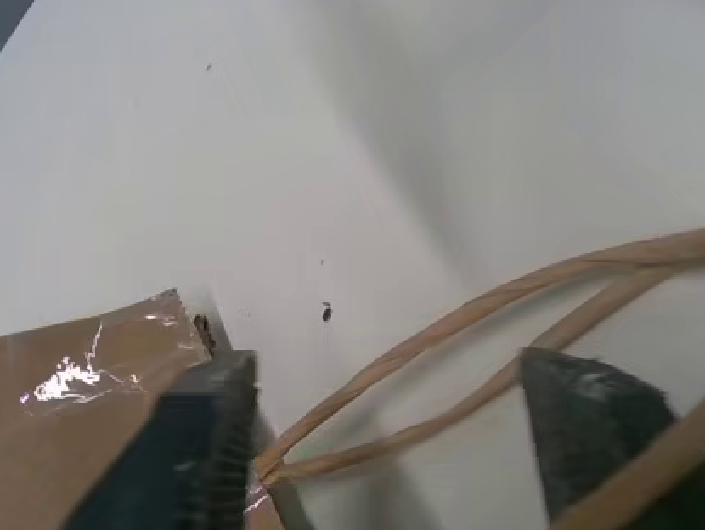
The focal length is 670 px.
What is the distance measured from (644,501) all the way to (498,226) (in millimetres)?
64

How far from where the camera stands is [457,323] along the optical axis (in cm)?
11.9

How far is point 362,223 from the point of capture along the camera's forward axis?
14.5 cm

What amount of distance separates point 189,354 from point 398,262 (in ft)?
0.190

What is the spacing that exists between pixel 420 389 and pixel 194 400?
0.049m

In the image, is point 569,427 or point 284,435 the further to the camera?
point 284,435

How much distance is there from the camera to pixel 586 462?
77 mm

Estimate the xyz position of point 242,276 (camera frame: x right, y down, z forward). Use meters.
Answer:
(-0.027, 0.003, 0.162)

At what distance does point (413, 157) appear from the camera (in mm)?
144

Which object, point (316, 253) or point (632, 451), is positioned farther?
point (316, 253)

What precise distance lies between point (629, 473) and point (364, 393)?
2.50 inches

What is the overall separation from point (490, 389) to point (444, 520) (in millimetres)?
23

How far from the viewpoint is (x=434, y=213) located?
0.134 m

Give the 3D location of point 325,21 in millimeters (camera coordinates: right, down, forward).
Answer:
(-8, -67, 188)

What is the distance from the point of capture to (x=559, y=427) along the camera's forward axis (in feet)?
0.280

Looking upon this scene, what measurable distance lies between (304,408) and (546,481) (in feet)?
0.184

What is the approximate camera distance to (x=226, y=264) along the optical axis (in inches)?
6.56

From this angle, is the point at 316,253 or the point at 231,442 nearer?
the point at 231,442

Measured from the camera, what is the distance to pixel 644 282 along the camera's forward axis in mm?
101

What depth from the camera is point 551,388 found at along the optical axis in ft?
0.294

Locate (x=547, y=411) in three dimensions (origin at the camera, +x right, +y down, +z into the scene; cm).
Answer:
(2.6, 2.0, 8.9)

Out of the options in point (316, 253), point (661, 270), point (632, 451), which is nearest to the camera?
point (632, 451)

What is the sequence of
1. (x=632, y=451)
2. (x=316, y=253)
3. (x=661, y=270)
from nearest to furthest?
(x=632, y=451)
(x=661, y=270)
(x=316, y=253)
